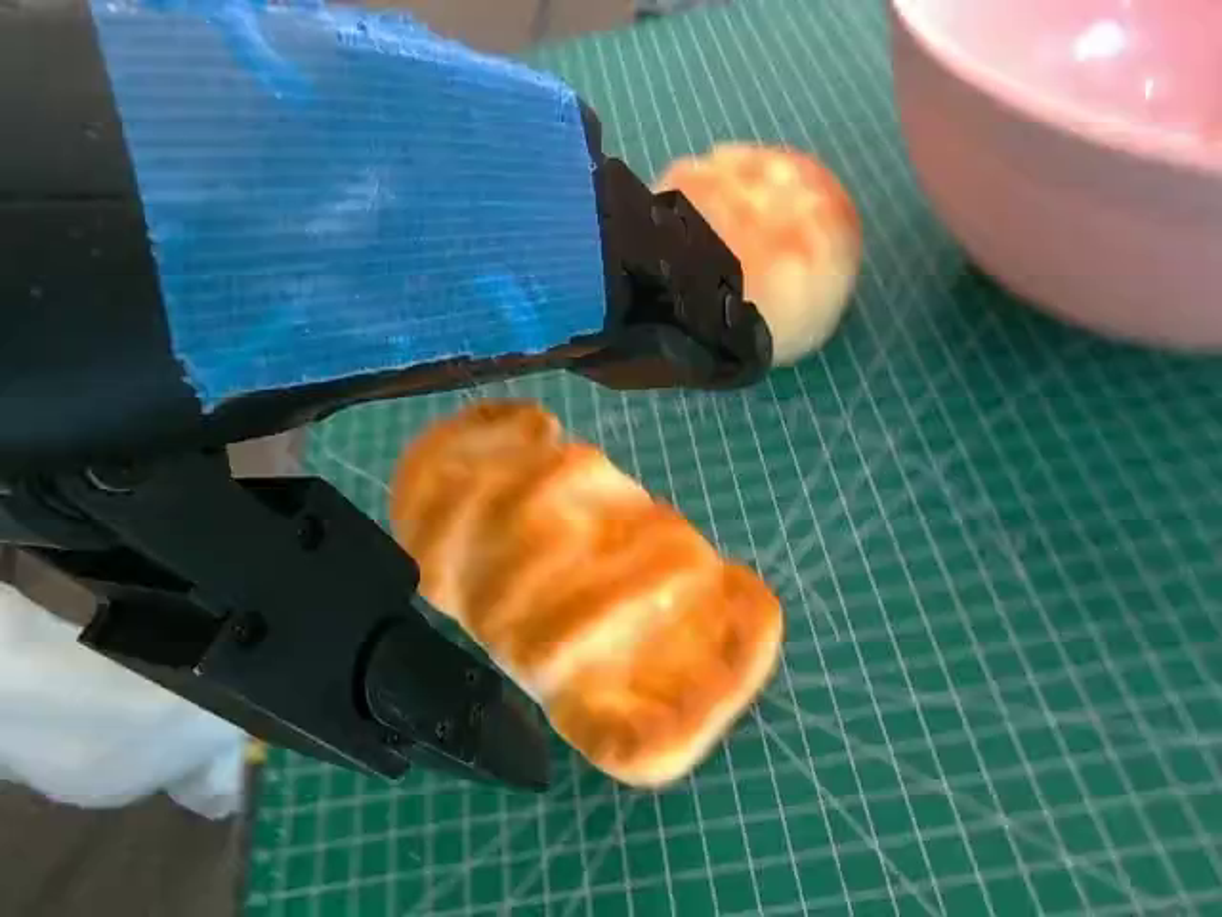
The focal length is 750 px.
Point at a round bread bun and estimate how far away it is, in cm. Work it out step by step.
Pixel: (774, 201)
Edges: (720, 146), (839, 319)
Span in pixels = √((839 − 720)² + (319 − 146)²) = 210 px
Real span ≈ 6.9 cm
Depth = focal length × real span / span in pixels = 750 × 6.9 / 210 = 24.6 cm
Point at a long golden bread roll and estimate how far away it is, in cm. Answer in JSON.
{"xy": [642, 639], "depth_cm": 16.6}
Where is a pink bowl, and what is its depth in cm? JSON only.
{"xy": [1062, 119], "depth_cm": 15.3}
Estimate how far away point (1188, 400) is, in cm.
21.6
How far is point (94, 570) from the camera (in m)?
0.07
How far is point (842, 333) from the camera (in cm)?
25.1
